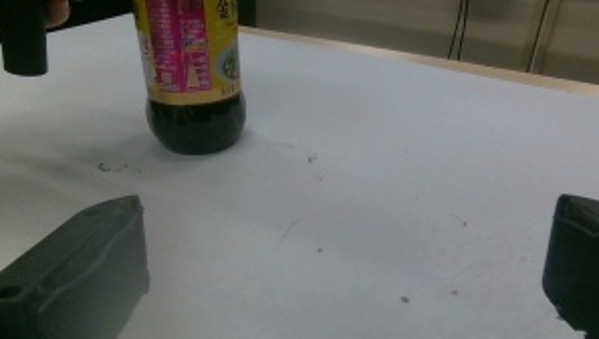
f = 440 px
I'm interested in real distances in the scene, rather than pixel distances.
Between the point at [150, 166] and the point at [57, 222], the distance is 7 cm.
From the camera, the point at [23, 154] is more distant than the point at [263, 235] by 8 cm.
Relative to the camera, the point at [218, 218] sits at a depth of 23 cm.
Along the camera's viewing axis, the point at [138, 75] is 43 cm out.
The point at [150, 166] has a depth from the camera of 28 cm.
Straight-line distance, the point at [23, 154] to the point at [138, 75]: 16 cm.
